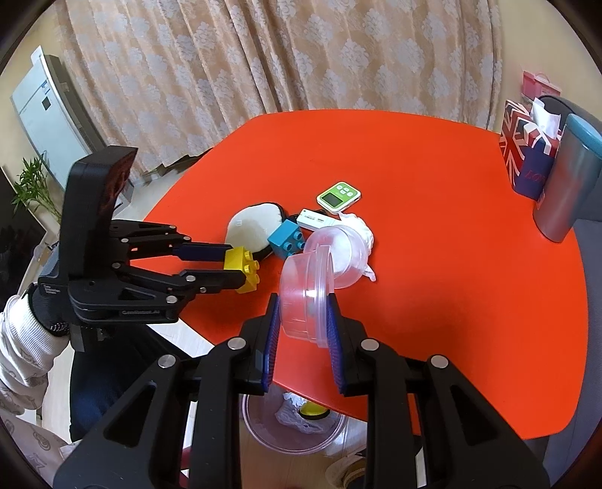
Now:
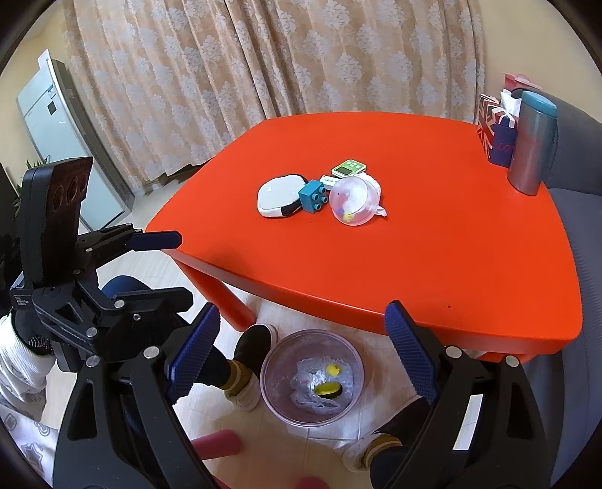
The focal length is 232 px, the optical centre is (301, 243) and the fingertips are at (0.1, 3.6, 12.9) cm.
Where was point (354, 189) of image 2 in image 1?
[338, 239]
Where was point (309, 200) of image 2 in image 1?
[280, 250]
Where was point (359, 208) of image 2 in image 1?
[343, 266]
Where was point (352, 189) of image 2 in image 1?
[335, 238]
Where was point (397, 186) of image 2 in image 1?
[395, 225]
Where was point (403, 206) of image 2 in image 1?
[400, 259]
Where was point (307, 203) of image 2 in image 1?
[280, 251]
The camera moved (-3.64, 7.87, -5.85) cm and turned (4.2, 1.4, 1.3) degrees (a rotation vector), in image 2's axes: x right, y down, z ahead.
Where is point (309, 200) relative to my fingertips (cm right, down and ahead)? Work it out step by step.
Match in image 1: (280, 250)
Lens distortion: small
Corrected for the turn = (280, 250) rotated by (-4.2, -1.4, -1.3) degrees = (275, 268)
Parallax in y = 268 − 200 = 68 px
Pixels from centre = 268 − 243 = 25 px
Depth = (focal length × move down − pixels from centre × move ahead) ÷ parallax = (232 × 7.87 − 25 × (-5.85)) ÷ 68 = (1825.84 − (-146.25)) ÷ 68 = 1972.09 ÷ 68 = 29.0 cm
Right of the camera = (x − centre x) × depth ÷ focal length = (309 − 301) × 29.0 ÷ 232 = 1.0 cm
Down from the camera = (y − centre y) × depth ÷ focal length = (200 − 243) × 29.0 ÷ 232 = -5.4 cm
From the fingertips = (right, down, depth) − fingertips = (1.0, -5.4, 29.0) − (0.1, 3.6, 12.9) = (0.9, -9.0, 16.1) cm
Between the fingers? no
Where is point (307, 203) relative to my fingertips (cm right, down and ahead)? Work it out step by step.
Match in image 1: (280, 251)
Lens distortion: small
Corrected for the turn = (280, 251) rotated by (-4.2, -1.4, -1.3) degrees = (275, 269)
Parallax in y = 269 − 203 = 66 px
Pixels from centre = 269 − 243 = 26 px
Depth = (focal length × move down − pixels from centre × move ahead) ÷ parallax = (232 × 7.87 − 26 × (-5.85)) ÷ 66 = (1825.84 − (-152.1)) ÷ 66 = 1977.94 ÷ 66 = 30.0 cm
Right of the camera ≈ 0.9 cm
Down from the camera ≈ -5.3 cm
From the fingertips = (right, down, depth) − fingertips = (0.9, -5.3, 30.0) − (0.1, 3.6, 12.9) = (0.8, -8.9, 17.1) cm
Between the fingers? no
